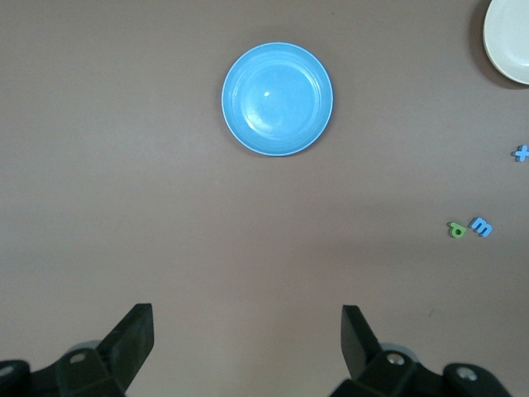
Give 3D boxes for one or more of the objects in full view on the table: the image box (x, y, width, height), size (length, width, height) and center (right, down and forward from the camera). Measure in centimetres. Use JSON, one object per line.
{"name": "blue plate", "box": [222, 42, 111, 114], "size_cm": [19.3, 19.3, 2.3], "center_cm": [2.4, -17.8, 58.8]}

